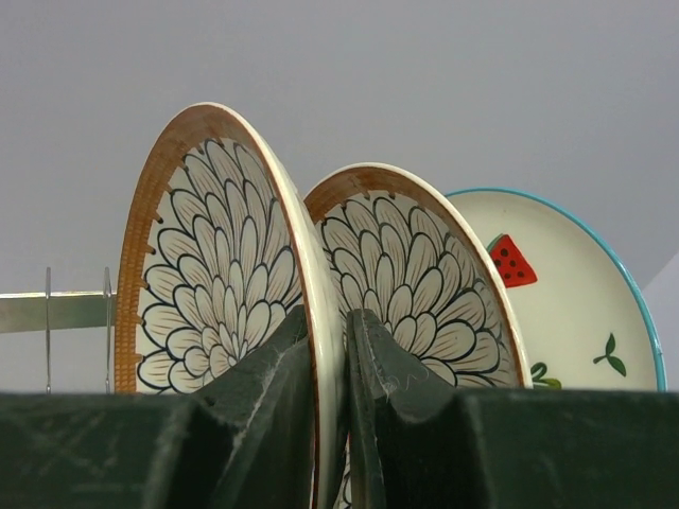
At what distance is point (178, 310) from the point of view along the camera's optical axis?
0.794 feet

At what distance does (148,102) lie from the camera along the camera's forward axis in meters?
0.365

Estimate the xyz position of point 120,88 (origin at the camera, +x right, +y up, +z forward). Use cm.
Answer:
(-17.0, 12.9, 35.5)

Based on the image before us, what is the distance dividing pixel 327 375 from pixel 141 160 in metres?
0.350

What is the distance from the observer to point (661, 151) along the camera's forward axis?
0.517 m

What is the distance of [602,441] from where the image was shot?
0.104 ft

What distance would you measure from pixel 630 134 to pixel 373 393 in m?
0.542

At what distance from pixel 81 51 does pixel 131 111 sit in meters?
0.053

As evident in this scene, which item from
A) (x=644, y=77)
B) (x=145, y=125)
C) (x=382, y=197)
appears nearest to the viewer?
(x=382, y=197)

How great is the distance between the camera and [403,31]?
37.7 centimetres

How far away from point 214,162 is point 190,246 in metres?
0.048

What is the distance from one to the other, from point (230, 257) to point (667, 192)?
22.61 inches

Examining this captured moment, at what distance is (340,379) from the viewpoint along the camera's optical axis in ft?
0.356

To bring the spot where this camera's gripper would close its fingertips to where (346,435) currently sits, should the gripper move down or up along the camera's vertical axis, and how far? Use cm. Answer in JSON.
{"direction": "down", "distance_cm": 2.5}

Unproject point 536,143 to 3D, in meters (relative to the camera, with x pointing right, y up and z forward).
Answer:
(0.204, 0.115, 0.474)

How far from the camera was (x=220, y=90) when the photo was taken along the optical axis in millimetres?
372

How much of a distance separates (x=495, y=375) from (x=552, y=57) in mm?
356

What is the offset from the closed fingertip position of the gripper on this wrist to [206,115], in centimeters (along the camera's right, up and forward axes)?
(-5.5, 7.9, 5.0)

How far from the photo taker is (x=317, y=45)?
1.208ft

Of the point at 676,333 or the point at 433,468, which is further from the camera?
the point at 676,333

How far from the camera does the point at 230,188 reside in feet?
0.690

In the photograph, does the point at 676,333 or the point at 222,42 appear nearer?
the point at 222,42

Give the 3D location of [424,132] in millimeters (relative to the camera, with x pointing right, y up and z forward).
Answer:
(81, 116, 437)

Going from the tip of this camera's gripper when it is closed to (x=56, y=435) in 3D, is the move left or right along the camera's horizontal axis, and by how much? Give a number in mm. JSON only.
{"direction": "left", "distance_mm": 17}

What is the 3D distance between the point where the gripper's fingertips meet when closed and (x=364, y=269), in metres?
0.089

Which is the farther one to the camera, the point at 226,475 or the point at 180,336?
the point at 180,336

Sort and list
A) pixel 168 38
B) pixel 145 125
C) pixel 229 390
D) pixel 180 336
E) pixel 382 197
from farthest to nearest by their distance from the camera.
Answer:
1. pixel 145 125
2. pixel 168 38
3. pixel 180 336
4. pixel 382 197
5. pixel 229 390
